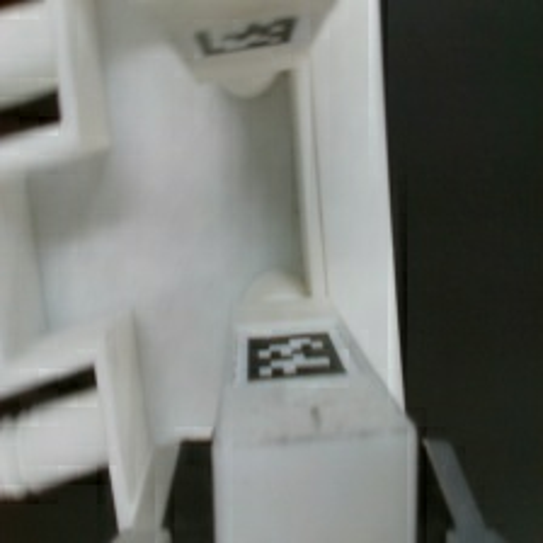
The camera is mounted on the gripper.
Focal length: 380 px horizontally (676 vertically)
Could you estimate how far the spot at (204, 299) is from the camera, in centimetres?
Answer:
14.3 centimetres
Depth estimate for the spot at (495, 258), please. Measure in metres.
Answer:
0.146 metres
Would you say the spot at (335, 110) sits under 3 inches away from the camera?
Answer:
nope
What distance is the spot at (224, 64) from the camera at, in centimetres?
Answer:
9.8 centimetres
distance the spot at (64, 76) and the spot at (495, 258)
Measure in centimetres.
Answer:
15.2 centimetres
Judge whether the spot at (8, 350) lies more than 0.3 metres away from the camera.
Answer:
nope
